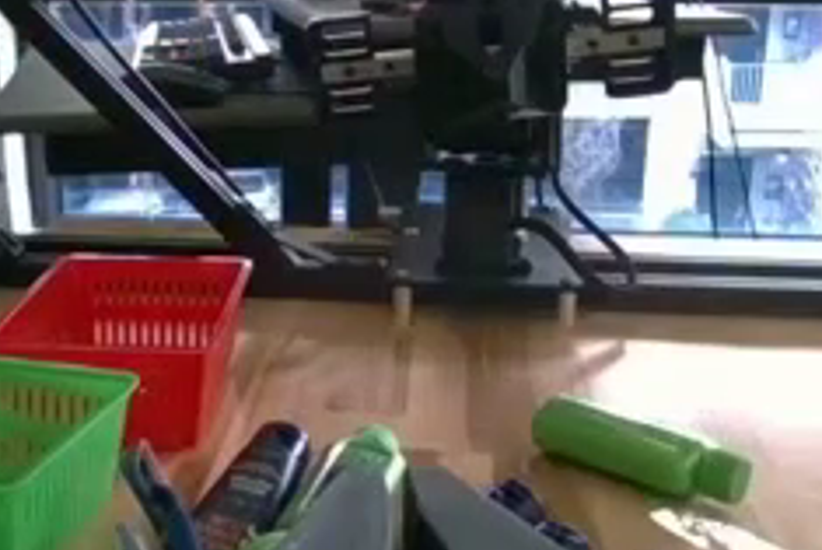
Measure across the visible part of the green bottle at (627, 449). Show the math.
True span ≈ 9.8 cm
Opposite edges: (537, 420), (746, 489)
Span in pixels = √((746 − 537)² + (489 − 420)²) = 220 px
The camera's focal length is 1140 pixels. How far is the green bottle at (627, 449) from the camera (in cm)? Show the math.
Depth = focal length × true span ÷ span in pixels = 1140 × 9.8 ÷ 220 = 50.8 cm
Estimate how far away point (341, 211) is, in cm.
115.6
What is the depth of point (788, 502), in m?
0.505
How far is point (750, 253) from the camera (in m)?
0.818
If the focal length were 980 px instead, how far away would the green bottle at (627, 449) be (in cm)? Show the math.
Depth = focal length × true span ÷ span in pixels = 980 × 9.8 ÷ 220 = 43.7 cm
